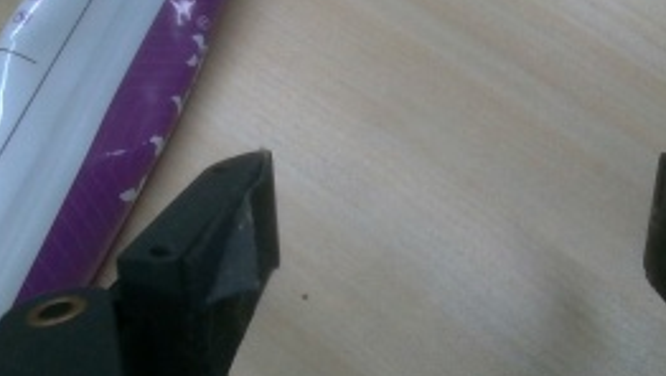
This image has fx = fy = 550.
> How far is the tube at x=64, y=97 from me, looking through this camera?
Roughly 0.121 meters.
> How far is point x=502, y=301 from me, looking through this camera?
Roughly 0.123 meters.
> How far is point x=258, y=341 from me, looking through this camera?
Roughly 0.126 meters.
> How far is point x=583, y=273 from me, looking through this camera?
Roughly 0.123 meters.
> How far is point x=263, y=364 from me, looking through this camera?
Roughly 0.124 meters.
> How far is point x=489, y=270 from me, looking through this camera?
Roughly 0.126 meters.
> Point x=583, y=273 to the tube at x=64, y=97, how far?
Roughly 0.119 meters.
